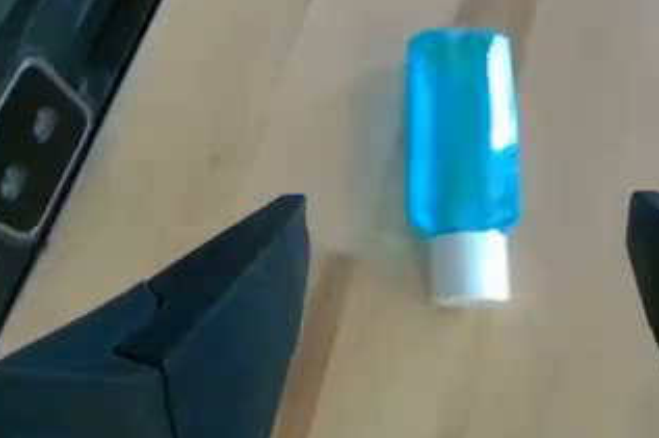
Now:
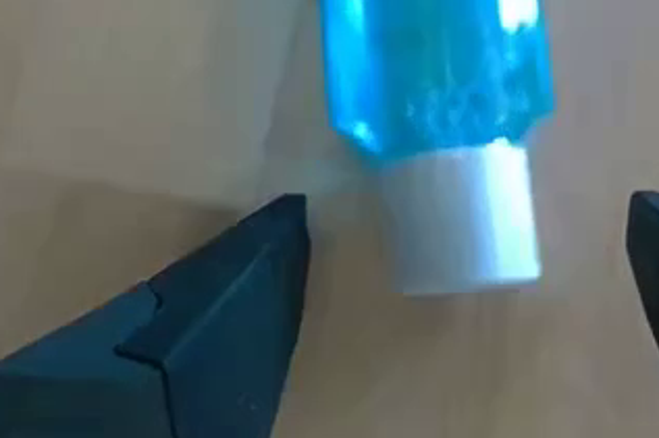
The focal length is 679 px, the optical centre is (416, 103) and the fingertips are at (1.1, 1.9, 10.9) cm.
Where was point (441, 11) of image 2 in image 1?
[469, 163]
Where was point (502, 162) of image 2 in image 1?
[492, 241]
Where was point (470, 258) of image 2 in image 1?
[469, 288]
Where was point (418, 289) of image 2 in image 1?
[439, 304]
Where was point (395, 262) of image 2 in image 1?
[429, 289]
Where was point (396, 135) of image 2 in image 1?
[438, 223]
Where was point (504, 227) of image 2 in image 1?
[490, 274]
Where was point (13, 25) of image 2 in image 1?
[242, 148]
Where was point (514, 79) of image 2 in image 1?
[503, 200]
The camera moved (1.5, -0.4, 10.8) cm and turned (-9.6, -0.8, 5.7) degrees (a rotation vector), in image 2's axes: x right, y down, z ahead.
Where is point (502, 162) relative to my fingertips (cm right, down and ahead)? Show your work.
Same point in image 1: (492, 241)
Lens distortion: small
Corrected for the turn = (492, 241) rotated by (9.6, 0.8, -5.7) degrees = (508, 117)
Disparity in y = 117 - 162 = -45 px
Pixels from centre = 117 - 103 = 14 px
Depth = (focal length · move down - pixels from centre · move ahead) / disparity = (679 · (-0.4) - 14 · 10.8) / (-45) = (-271.6 - 151.2) / (-45) = -422.8 / (-45) = 9.4 cm
Right of the camera = (x - centre x) · depth / focal length = (502 - 416) · 9.4 / 679 = 1.2 cm
Down from the camera = (y - centre y) · depth / focal length = (162 - 103) · 9.4 / 679 = 0.8 cm
Offset = (right, down, depth) - fingertips = (1.2, 0.8, 9.4) - (1.1, 1.9, 10.9) = (0.1, -1.1, -1.5) cm
Is that point where the fingertips would close? maybe
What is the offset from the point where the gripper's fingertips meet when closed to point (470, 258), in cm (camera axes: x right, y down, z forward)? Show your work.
Same point in image 1: (469, 288)
Lens distortion: small
Corrected for the turn = (469, 288) rotated by (9.6, 0.8, -5.7) degrees = (489, 164)
Disparity in y = 164 - 258 = -94 px
Pixels from centre = 164 - 103 = 61 px
Depth = (focal length · move down - pixels from centre · move ahead) / disparity = (679 · (-0.4) - 61 · 10.8) / (-94) = (-271.6 - 658.8) / (-94) = -930.4 / (-94) = 9.9 cm
Right of the camera = (x - centre x) · depth / focal length = (470 - 416) · 9.9 / 679 = 0.8 cm
Down from the camera = (y - centre y) · depth / focal length = (258 - 103) · 9.9 / 679 = 2.3 cm
Offset = (right, down, depth) - fingertips = (0.8, 2.3, 9.9) - (1.1, 1.9, 10.9) = (-0.3, 0.4, -1.0) cm
Is that point where the fingertips would close? yes
